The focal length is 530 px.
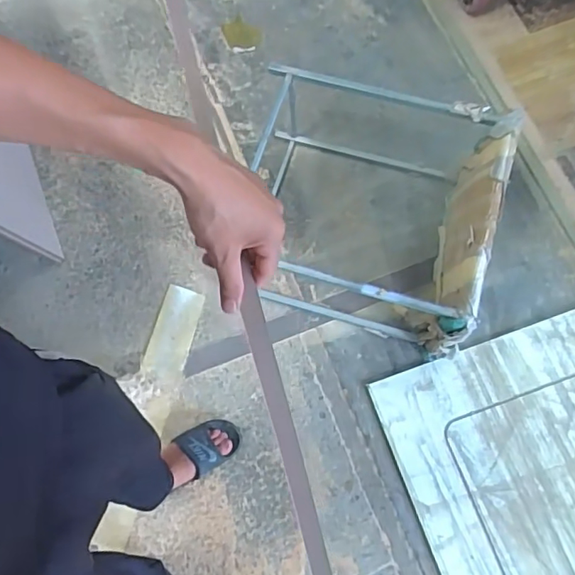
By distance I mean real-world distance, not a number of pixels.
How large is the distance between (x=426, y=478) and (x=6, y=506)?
3.582 feet

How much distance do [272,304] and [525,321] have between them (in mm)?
676

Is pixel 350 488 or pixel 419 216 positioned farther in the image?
pixel 419 216

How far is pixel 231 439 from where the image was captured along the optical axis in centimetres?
131.1

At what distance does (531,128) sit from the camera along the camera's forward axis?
1.528 meters

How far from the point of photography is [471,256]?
114.2cm

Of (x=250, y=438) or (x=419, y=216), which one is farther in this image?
(x=419, y=216)

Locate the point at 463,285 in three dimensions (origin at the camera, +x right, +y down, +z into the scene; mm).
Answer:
(381, -4, 1145)

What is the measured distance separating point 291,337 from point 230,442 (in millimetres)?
313

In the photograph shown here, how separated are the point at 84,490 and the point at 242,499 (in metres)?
0.829

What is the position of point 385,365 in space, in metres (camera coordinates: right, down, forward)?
(0.256, 0.203, 1.375)

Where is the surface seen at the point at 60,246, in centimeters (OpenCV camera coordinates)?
(-66.5, -12.0, 154.8)

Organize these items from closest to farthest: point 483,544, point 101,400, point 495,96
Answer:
point 101,400 < point 483,544 < point 495,96

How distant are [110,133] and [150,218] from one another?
3.952 ft

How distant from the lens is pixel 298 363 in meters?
1.395

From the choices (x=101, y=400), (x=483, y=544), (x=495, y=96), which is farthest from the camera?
(x=495, y=96)

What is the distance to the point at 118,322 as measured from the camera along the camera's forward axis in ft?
4.740

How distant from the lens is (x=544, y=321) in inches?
54.92

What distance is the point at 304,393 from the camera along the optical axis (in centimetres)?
137.2

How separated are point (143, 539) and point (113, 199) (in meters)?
0.949

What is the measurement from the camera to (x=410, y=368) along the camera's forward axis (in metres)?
1.359

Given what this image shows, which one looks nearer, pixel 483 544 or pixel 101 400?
pixel 101 400

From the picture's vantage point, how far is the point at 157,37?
1751 mm
